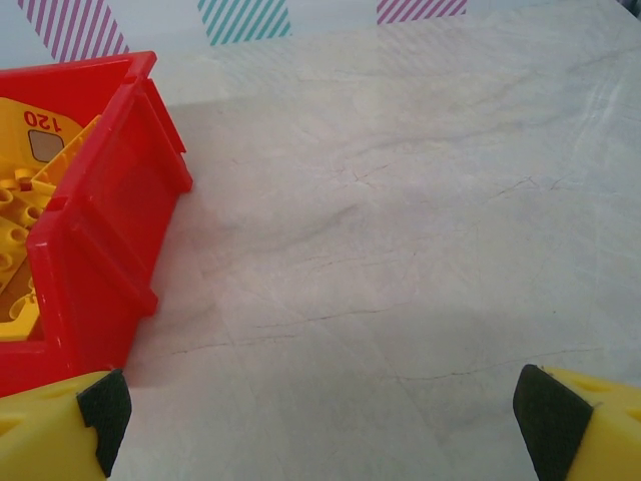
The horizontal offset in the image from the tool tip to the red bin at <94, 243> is 0.088 metres to the left.
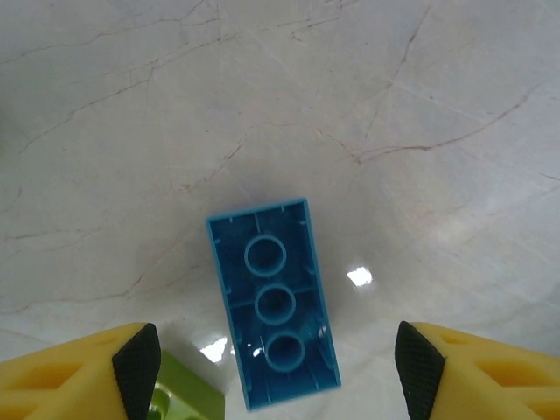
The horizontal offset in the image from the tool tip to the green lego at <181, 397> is 0.031 metres to the left.
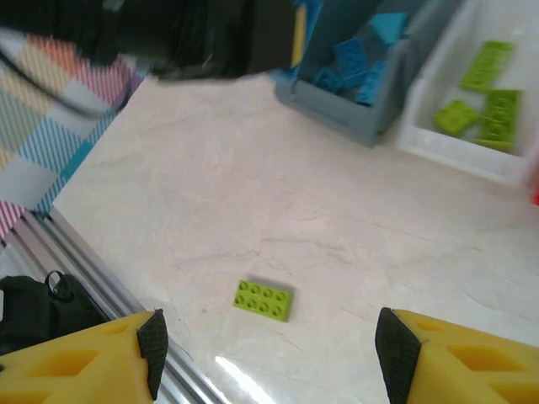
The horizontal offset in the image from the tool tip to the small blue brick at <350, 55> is 0.109 metres to the right.
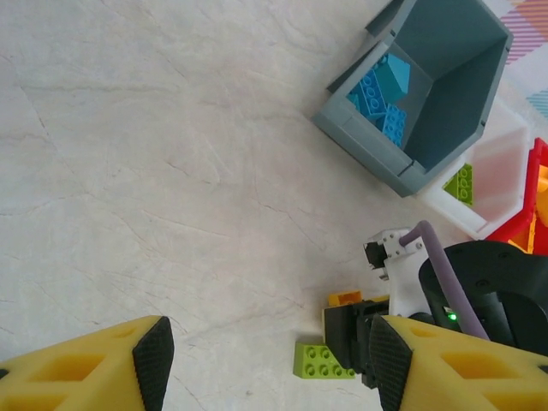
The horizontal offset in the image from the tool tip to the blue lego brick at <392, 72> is 0.164 metres to the right.
